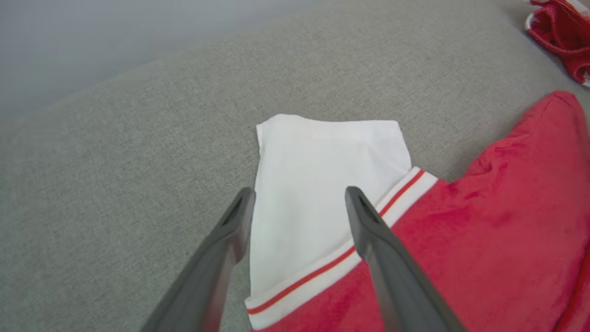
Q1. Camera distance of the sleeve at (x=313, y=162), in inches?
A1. About 6.6 in.

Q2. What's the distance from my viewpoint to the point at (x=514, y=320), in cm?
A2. I'd say 13.4 cm.

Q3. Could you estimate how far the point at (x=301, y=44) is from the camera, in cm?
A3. It's 23.1 cm away.

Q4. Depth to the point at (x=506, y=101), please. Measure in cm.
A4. Estimated at 23.5 cm.

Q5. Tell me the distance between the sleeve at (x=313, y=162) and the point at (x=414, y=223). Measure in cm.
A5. Looks like 8.3 cm.

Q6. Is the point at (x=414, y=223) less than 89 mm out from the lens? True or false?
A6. False.

